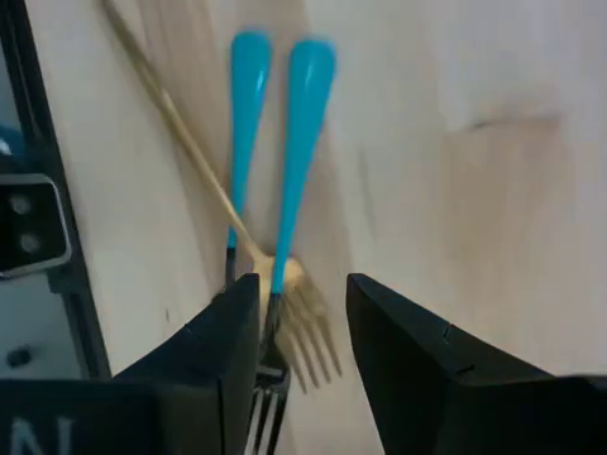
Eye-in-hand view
Prompt: Determine the lateral and vertical displacement of the end effector required to align it with the teal handle at pixel (252, 51) in the gripper's frame. Answer in millimetres.
Response: left by 20; up by 64

Prompt: Would the gripper still be short of the teal handle at pixel (252, 51) after advancing 200 millimetres in the direction it points? Write 1 for yes and 0 for no.
Response: 0

Prompt: What distance lies between the gold fork at pixel (305, 314) and the tips of the gripper? Answer in millimetres. Leave out the unit.
Response: 85

